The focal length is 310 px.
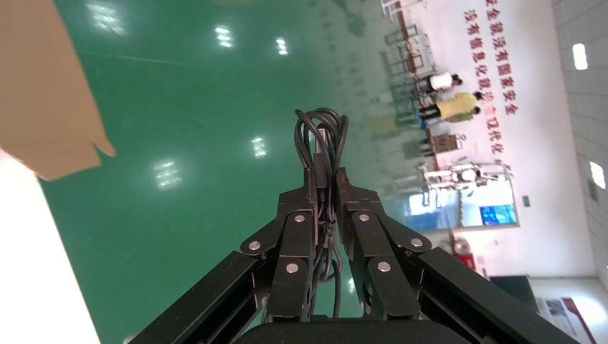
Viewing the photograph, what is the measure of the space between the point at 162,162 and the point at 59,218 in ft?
1.293

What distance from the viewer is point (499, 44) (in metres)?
6.958

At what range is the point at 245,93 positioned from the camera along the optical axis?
5.717 feet

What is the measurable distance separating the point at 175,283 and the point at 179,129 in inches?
24.11

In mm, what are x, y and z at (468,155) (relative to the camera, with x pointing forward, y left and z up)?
(7195, -3754, 449)

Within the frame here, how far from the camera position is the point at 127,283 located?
1.013 metres

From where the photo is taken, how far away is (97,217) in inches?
38.21

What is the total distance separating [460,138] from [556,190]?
219.6 cm

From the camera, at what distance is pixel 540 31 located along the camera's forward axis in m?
6.654

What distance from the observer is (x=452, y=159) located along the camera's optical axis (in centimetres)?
730.5

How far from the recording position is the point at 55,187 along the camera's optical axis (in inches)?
34.96

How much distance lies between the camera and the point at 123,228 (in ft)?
3.388

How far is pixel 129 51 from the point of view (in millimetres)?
1165

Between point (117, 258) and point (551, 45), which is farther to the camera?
point (551, 45)

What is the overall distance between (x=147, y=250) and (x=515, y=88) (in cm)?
804.3

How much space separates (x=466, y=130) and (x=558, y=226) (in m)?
2.779

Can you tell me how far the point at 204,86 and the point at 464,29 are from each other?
7746mm

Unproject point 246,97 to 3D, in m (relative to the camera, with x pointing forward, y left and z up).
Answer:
(1.735, 0.332, 0.430)

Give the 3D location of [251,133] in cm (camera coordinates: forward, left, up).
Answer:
(171.9, 30.1, 22.9)

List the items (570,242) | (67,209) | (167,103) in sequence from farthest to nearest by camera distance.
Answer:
(570,242) → (167,103) → (67,209)

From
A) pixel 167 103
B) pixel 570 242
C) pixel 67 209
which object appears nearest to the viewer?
pixel 67 209

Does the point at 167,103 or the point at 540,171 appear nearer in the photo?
the point at 167,103

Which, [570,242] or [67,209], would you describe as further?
[570,242]
